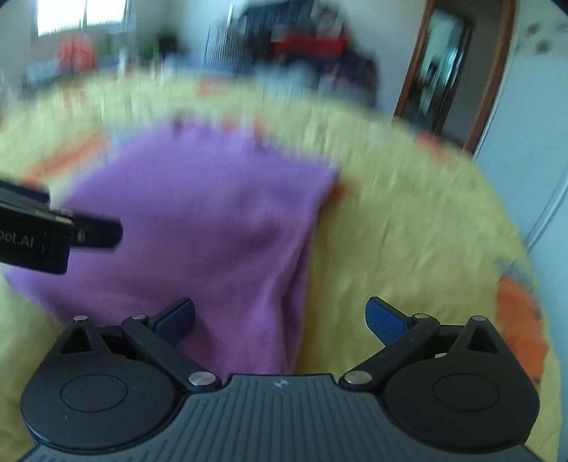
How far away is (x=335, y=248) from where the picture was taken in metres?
0.221

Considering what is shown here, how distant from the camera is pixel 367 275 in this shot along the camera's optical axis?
20.3 cm

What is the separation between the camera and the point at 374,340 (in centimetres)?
16.0

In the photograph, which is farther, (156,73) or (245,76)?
(245,76)

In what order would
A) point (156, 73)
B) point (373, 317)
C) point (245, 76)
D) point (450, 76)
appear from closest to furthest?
1. point (373, 317)
2. point (156, 73)
3. point (245, 76)
4. point (450, 76)

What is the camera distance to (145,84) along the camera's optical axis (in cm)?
59.7

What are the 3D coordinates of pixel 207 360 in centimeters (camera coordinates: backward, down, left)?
(-12.8, 6.4, 4.0)

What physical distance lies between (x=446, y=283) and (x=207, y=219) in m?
0.212

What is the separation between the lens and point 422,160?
0.433 m

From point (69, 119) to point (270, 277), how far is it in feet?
1.843

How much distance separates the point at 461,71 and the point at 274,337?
422.0 centimetres

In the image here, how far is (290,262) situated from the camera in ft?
0.535

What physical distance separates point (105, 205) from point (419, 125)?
394.5 cm

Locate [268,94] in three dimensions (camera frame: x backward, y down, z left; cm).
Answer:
(-60.3, -36.9, 3.7)

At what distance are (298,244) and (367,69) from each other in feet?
7.141

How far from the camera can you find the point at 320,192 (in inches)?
9.33

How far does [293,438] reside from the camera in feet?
0.130

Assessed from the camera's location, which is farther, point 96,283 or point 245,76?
point 245,76

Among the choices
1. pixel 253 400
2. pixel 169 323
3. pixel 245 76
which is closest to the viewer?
pixel 253 400

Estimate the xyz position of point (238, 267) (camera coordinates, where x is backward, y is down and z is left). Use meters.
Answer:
(-0.168, 0.018, 0.029)

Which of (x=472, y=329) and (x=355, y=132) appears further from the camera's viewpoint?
(x=355, y=132)

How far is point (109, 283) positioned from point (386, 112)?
98.10 inches

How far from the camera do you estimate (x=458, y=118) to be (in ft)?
9.355
